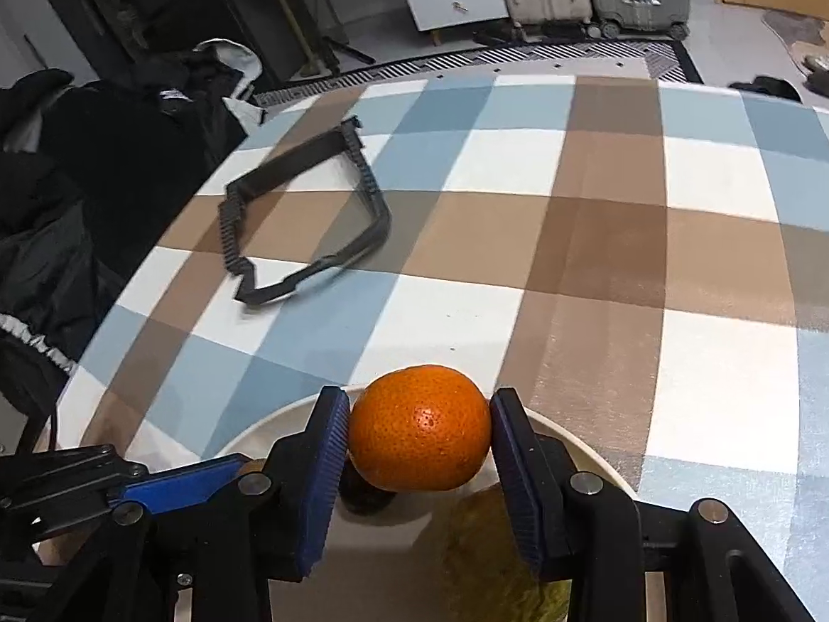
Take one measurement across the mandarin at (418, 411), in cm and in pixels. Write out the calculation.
Real size ≈ 3.4 cm
Edges: (418, 365), (420, 492)
Size in the image = √((420 - 418)² + (492 - 365)²) = 127 px
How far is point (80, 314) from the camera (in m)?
0.47
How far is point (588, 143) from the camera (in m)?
0.24
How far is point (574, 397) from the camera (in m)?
0.16
